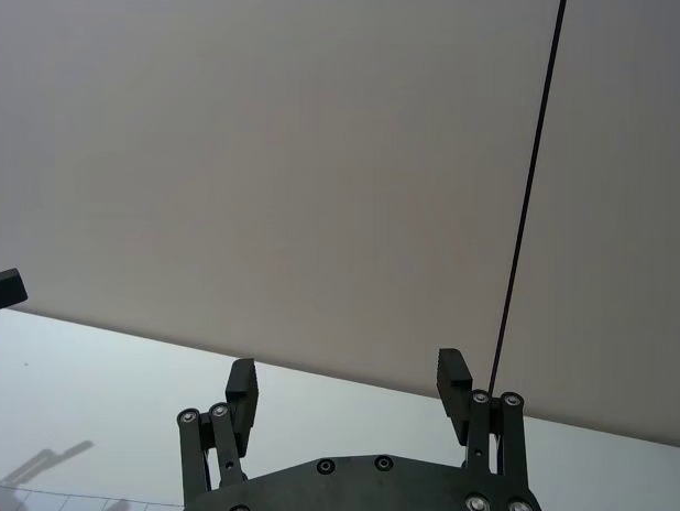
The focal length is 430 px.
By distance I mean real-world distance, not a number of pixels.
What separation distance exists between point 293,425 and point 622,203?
0.339 m

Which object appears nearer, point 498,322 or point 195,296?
point 498,322

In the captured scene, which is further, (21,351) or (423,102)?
(21,351)

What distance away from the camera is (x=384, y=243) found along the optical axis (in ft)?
1.335

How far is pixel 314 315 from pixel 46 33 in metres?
0.397

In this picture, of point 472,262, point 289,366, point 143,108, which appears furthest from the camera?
point 289,366

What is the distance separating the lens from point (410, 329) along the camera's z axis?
431 mm

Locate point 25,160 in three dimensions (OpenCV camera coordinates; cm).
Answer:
(-37.3, -11.3, 50.6)

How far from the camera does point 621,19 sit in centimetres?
29.0

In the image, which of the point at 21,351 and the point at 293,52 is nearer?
the point at 293,52

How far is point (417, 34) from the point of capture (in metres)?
0.333

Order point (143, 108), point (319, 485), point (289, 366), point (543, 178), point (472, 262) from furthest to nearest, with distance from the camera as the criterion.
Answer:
1. point (289, 366)
2. point (143, 108)
3. point (472, 262)
4. point (543, 178)
5. point (319, 485)

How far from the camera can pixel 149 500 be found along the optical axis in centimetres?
34.4

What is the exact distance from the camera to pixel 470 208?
369mm

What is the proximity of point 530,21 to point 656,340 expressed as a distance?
0.274 meters

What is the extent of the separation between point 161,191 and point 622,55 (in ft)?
1.415

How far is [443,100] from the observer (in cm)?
34.4

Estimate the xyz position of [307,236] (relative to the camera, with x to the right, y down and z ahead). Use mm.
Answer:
(-32, -19, 431)

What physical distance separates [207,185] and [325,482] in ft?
1.290

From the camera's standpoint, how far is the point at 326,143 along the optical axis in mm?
389

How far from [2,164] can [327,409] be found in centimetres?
48.5

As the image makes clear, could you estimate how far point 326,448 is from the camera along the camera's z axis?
1.273 feet

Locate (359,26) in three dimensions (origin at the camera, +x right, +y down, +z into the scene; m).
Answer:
(0.015, -0.182, 0.344)
